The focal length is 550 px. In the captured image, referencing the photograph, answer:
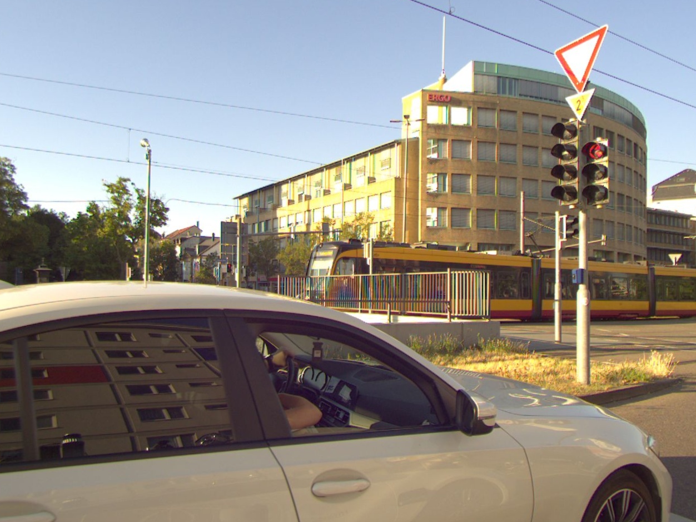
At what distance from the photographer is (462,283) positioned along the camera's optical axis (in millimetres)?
12880

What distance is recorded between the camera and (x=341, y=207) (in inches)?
3067

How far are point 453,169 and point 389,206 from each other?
37.5ft

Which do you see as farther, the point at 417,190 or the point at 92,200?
the point at 417,190

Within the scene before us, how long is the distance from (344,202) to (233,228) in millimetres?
41770

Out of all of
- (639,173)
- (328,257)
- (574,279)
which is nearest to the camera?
(574,279)

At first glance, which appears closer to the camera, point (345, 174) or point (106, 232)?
point (106, 232)

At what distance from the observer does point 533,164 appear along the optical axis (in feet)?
207

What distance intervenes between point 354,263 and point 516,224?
1699 inches

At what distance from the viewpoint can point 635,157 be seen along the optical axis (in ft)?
260

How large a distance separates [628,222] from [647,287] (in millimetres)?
43017

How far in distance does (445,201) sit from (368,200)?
15.6m

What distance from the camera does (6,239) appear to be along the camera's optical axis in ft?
180

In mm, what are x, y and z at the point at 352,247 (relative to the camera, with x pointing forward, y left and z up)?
(22593, -142, 540)

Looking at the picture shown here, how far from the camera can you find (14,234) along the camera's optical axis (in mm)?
54942

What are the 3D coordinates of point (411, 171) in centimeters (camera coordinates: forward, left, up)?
(7101, -793, 1087)

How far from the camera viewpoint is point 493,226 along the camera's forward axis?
60805mm

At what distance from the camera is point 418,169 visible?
59022 mm

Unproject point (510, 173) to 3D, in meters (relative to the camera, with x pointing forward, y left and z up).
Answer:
(61.86, -17.53, 9.17)

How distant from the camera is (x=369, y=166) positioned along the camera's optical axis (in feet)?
245

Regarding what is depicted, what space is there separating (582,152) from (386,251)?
15935 millimetres

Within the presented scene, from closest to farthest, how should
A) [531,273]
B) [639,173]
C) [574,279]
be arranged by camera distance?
[574,279] → [531,273] → [639,173]
